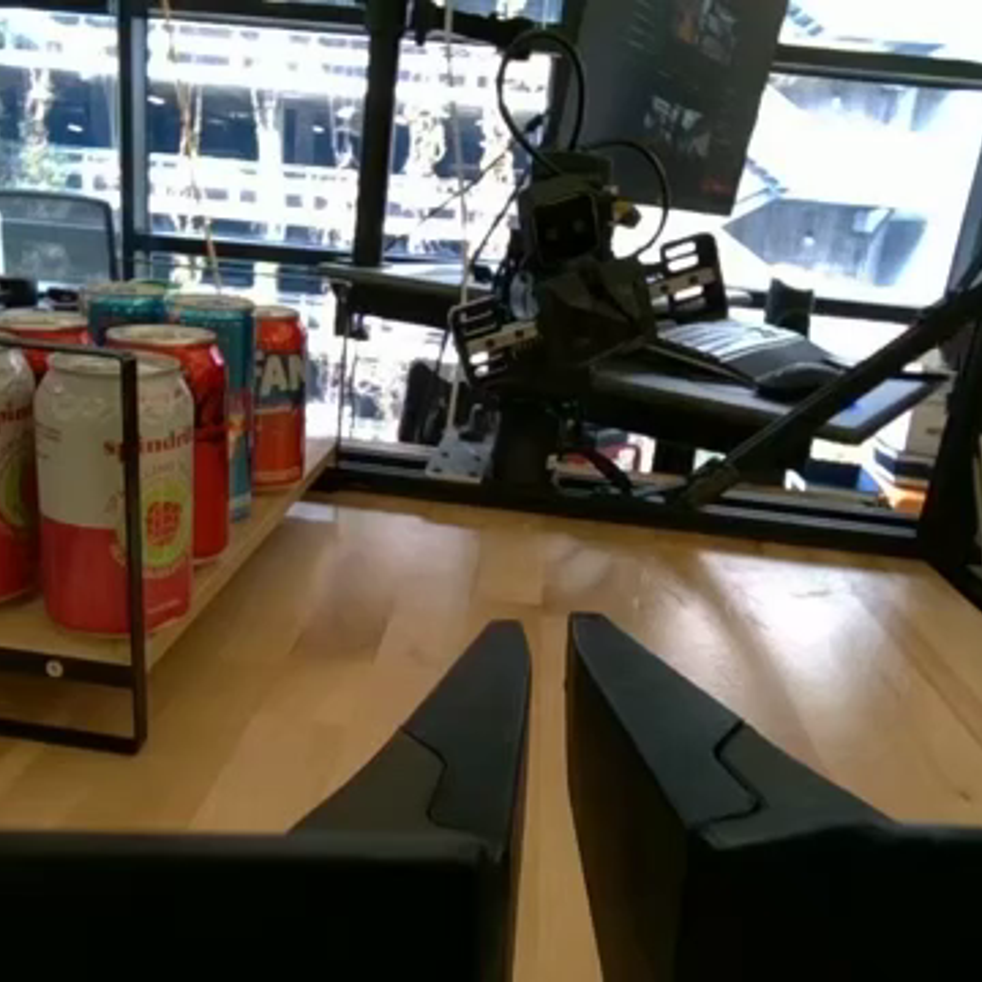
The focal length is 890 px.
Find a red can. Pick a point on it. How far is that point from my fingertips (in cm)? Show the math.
Where the fingertips would meet: pixel (526, 654), depth ≈ 11.0 cm
Red can: pixel (282, 342), depth ≈ 57.5 cm
Forward = object depth - fingertip depth = 57.5 - 11.0 = 46.5 cm
Right of the fingertips ≈ -11.6 cm
Down from the fingertips ≈ -12.2 cm
Straight-line distance = √(forward² + right² + down²) = √(46.5² + (-11.6)² + (-12.2)²) = 49.5 cm
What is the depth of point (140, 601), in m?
0.374
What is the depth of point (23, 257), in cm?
280.3
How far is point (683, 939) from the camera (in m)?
0.062
